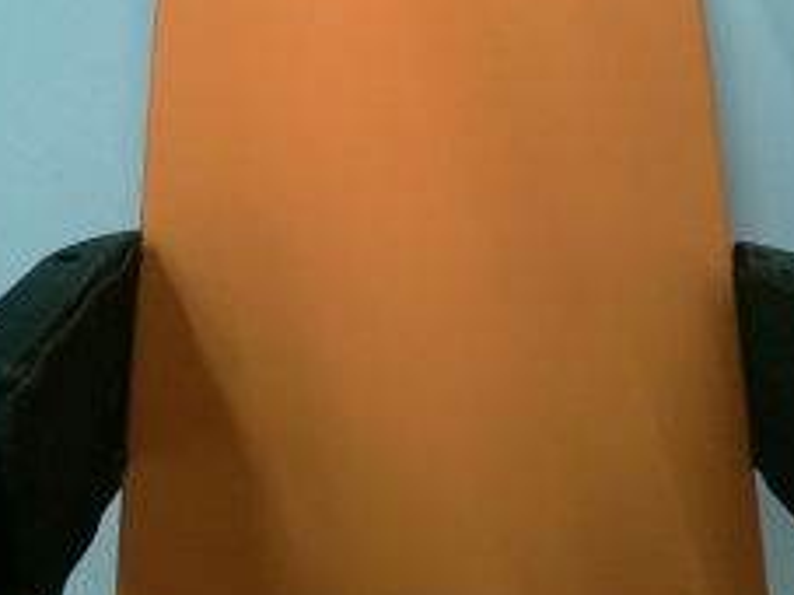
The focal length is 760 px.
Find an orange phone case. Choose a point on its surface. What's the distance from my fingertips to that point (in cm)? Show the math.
Where the fingertips would meet: pixel (415, 278), depth ~ 11.2 cm
Orange phone case: pixel (442, 421), depth ~ 7.9 cm
Forward = object depth - fingertip depth = 7.9 - 11.2 = -3.3 cm
Right of the fingertips ~ 0.0 cm
Down from the fingertips ~ 1.2 cm
Total distance = sqrt(forward**2 + right**2 + down**2) = sqrt((-3.3)**2 + 0.0**2 + 1.2**2) = 3.5 cm
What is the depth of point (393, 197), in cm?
8.3
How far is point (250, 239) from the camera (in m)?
0.083
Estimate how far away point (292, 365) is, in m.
0.080
